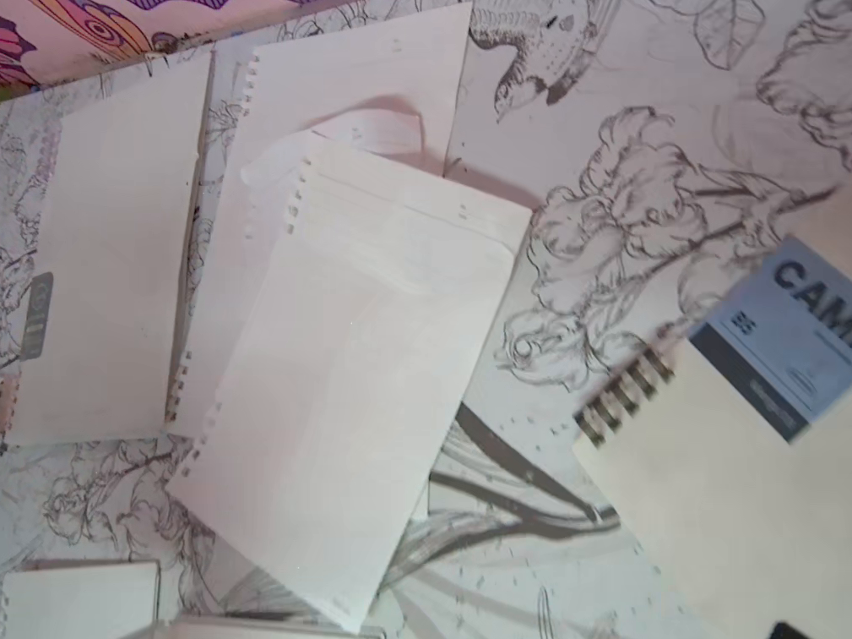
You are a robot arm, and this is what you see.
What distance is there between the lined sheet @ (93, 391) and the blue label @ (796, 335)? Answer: 435 millimeters
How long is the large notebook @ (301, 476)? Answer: 218 millimeters
